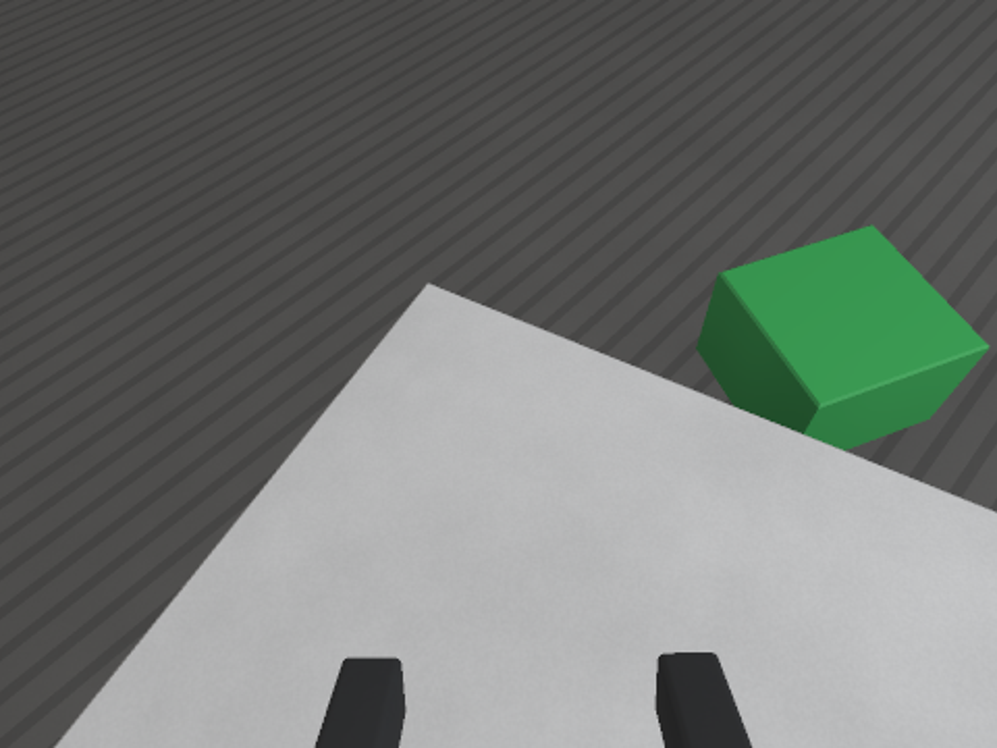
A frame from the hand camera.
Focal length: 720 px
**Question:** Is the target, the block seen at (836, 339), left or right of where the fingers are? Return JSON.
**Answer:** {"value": "right"}

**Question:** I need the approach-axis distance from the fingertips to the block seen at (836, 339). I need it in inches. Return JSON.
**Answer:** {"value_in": 4.1}

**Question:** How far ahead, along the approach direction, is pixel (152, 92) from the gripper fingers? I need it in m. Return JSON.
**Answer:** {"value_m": 0.281}

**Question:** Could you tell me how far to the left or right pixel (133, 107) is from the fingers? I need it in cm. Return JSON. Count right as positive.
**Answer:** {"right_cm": -18.2}

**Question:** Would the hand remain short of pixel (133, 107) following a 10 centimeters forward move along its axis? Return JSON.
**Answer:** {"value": true}

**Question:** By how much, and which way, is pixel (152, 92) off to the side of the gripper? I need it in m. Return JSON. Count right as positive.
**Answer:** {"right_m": -0.177}

